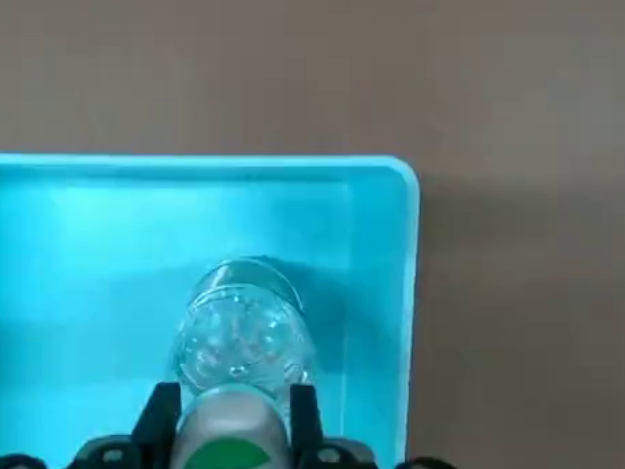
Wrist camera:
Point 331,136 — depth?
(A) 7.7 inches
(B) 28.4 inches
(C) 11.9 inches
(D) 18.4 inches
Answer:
(C) 11.9 inches
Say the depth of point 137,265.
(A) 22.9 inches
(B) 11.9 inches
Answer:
(B) 11.9 inches
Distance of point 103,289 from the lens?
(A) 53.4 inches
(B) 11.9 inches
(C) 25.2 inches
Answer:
(B) 11.9 inches
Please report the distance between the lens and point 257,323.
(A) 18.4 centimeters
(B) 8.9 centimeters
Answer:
(A) 18.4 centimeters
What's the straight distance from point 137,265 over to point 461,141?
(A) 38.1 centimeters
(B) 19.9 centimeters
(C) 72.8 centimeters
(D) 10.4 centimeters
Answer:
(B) 19.9 centimeters
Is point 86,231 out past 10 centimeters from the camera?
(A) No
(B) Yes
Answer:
(B) Yes
